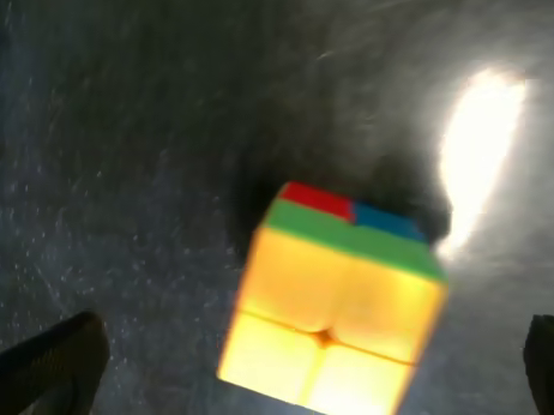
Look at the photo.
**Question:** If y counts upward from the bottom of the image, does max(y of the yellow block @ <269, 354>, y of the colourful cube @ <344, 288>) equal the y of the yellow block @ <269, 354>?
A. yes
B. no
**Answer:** B.

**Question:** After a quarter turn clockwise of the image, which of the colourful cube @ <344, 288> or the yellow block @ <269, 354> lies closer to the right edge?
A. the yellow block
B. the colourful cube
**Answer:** B.

